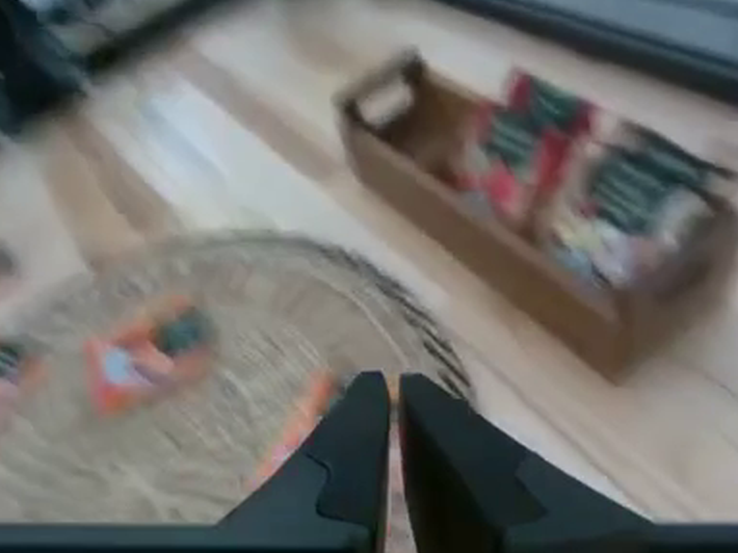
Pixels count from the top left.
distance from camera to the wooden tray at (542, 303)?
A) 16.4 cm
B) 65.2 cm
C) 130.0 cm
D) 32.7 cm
D
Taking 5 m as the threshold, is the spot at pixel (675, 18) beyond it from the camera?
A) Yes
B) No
B
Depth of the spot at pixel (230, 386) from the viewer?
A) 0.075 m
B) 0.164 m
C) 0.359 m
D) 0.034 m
C
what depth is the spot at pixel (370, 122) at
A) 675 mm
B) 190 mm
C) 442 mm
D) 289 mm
C
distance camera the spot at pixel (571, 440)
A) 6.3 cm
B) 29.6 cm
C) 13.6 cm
B
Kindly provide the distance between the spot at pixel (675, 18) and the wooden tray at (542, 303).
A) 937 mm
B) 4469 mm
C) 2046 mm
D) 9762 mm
C
